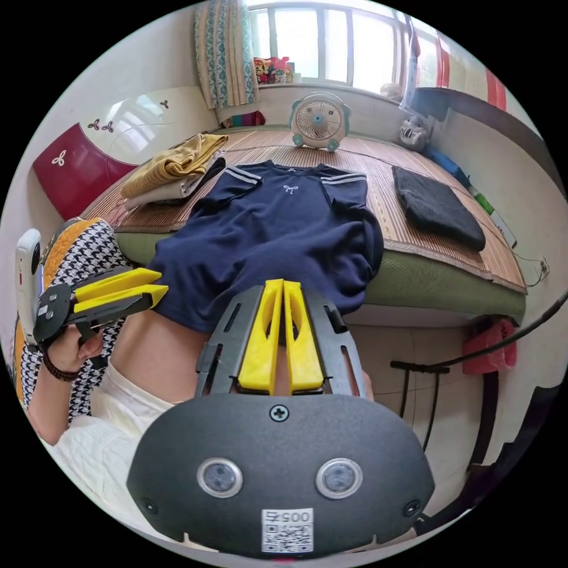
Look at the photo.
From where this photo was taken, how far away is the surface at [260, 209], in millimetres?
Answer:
The depth is 405 mm.
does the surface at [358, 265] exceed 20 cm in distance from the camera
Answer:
yes
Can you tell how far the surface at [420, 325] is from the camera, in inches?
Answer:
Looks like 28.5 in.
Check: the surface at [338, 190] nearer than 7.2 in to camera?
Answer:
no
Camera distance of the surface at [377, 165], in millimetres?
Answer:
Close to 600 mm.
